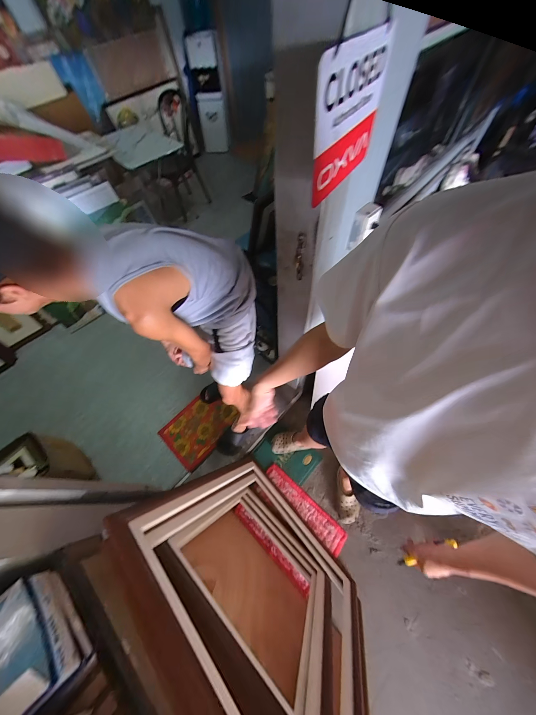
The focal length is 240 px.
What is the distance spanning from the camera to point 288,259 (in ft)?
2.38

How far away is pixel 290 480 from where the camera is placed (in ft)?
4.26

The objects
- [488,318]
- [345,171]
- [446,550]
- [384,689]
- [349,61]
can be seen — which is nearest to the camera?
[488,318]

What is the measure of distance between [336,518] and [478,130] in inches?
81.81

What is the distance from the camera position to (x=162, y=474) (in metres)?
1.42

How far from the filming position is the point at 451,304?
20.5 centimetres

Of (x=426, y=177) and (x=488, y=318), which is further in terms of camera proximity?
(x=426, y=177)

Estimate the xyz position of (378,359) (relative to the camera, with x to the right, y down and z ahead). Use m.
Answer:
(0.138, 0.003, 0.304)

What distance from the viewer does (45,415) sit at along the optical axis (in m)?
1.46

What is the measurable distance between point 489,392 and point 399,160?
5.486ft

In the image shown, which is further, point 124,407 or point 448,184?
point 124,407

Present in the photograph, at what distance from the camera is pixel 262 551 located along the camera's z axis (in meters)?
1.12

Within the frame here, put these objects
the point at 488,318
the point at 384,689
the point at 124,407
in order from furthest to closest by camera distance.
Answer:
1. the point at 124,407
2. the point at 384,689
3. the point at 488,318

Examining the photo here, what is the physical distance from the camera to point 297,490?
4.161ft

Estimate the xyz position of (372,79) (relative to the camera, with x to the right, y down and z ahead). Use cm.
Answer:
(17.6, -46.9, 41.2)

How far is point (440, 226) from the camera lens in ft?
0.65

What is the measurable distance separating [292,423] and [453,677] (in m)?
1.16

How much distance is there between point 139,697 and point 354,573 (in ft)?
3.30

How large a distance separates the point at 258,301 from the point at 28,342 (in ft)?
5.90

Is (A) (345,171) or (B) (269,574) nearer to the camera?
(A) (345,171)

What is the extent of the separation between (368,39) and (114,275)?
2.008 ft

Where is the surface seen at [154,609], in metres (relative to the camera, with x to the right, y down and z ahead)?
(-0.229, 0.507, 0.488)

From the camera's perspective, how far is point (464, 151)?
126.1cm
